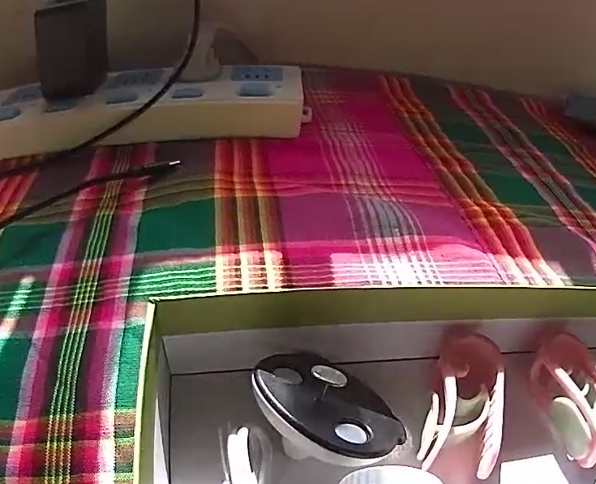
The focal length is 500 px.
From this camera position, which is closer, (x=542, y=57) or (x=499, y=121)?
(x=499, y=121)

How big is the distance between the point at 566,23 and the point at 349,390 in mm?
445

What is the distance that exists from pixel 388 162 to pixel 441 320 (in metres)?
0.16

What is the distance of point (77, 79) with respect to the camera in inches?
11.62

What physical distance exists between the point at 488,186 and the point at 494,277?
0.09 m

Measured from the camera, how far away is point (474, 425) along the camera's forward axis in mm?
135

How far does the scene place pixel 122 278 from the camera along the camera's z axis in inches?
7.90

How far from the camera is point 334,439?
0.12 m

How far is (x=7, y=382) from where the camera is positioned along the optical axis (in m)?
0.16

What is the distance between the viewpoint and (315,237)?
0.23m

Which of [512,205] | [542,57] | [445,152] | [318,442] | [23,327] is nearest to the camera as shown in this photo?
[318,442]

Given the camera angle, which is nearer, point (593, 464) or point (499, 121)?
point (593, 464)

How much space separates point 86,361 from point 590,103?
0.45 m

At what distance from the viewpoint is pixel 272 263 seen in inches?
8.27

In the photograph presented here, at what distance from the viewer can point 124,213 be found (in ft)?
0.78

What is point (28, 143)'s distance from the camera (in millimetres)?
288

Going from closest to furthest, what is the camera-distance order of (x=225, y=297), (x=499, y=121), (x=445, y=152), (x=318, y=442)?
(x=318, y=442) < (x=225, y=297) < (x=445, y=152) < (x=499, y=121)

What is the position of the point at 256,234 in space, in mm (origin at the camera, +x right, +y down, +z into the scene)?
(-19, -4, 225)

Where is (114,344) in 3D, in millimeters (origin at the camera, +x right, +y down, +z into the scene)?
(-68, 34, 172)

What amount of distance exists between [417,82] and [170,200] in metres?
0.27

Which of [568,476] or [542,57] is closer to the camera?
[568,476]

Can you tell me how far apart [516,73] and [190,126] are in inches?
12.67

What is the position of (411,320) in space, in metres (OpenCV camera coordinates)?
(0.037, 0.025, 0.157)
